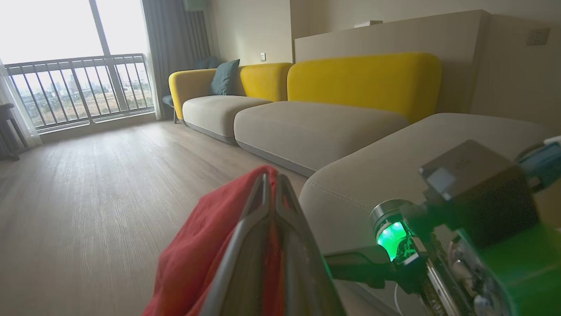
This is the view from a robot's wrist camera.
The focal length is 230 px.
how far away is the surface at [204, 134] from the camera in this shot
Tell me briefly.
=> 2.40 metres, roughly.
How far back from the lens is the surface at [96, 68]? Tell me briefly.
=> Around 2.84 metres.
which one closer to camera, the surface at [128, 152] or the surface at [134, 240]? Tell me briefly.
=> The surface at [134, 240].
What's the camera depth reading for the surface at [224, 129]? Tell me briefly.
=> Estimated at 1.92 metres.
Tell me the distance between the surface at [96, 68] and the surface at [134, 240]. Tell me briefly.
=> 3.02 metres or so.
What is the distance between the camera and the surface at [96, 16]? Answer in a sentence.
=> The surface at [96, 16] sits about 2.70 metres away.
please estimate depth for the surface at [39, 168]
Tell me briefly.
=> Looks like 1.88 metres.
